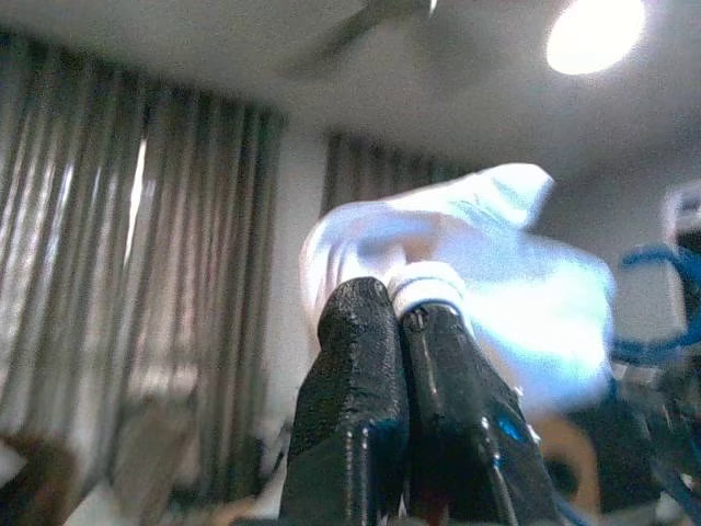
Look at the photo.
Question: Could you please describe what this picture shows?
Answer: Two black gripper fingers hold up a piece of white fabric in a blurry room with long curtains, a ceiling fan and a bright ceiling light.

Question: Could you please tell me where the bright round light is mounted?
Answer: The bright round light is on the ceiling.

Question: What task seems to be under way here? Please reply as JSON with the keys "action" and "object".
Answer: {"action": "holding up or handling", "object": "white cloth"}

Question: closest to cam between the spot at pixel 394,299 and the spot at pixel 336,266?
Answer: spot at pixel 394,299

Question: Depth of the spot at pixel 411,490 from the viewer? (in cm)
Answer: 6.5

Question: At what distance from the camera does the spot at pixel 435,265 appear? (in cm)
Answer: 10.0

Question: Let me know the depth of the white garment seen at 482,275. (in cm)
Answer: 13.2

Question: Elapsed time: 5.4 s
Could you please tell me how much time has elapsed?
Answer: The elapsed time is 5.4 seconds.

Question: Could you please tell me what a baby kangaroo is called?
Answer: A joey

